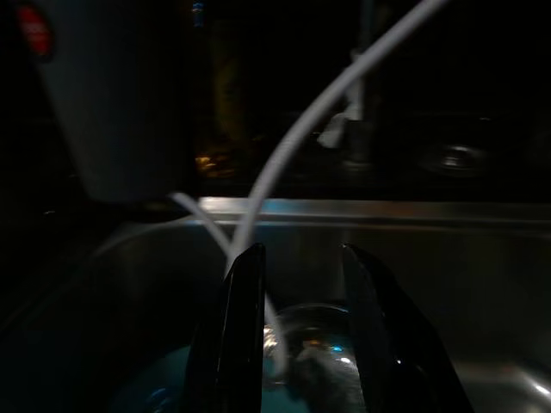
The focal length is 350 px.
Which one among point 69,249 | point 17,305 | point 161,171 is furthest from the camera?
point 161,171

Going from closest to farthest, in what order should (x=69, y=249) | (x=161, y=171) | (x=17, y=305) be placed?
(x=17, y=305)
(x=69, y=249)
(x=161, y=171)

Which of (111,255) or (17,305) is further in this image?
(111,255)

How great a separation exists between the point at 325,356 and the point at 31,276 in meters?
0.276

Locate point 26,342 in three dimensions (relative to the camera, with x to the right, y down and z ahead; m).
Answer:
(-0.185, 0.104, 0.259)

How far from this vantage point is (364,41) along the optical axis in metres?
0.329

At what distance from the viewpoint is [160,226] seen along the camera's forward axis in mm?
365

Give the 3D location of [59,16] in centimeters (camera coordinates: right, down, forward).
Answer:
(-16.4, -14.3, 26.6)

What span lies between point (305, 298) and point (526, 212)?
232 mm

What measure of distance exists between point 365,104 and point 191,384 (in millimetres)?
305

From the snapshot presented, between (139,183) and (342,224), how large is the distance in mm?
205

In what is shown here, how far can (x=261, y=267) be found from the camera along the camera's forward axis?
0.090 meters

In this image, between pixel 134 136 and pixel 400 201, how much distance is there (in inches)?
10.45

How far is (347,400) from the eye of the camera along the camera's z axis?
1.057 feet

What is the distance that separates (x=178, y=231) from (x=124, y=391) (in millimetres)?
166

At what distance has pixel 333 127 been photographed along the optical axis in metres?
0.362

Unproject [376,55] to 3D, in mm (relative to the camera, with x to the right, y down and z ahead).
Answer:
(69, -99, 232)

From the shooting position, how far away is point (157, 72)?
31.4 cm

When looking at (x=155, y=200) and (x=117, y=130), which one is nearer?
(x=117, y=130)

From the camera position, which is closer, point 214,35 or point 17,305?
point 17,305

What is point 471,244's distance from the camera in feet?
1.055

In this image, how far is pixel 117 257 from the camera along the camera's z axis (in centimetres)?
34.4

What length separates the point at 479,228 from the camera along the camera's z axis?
31.6cm
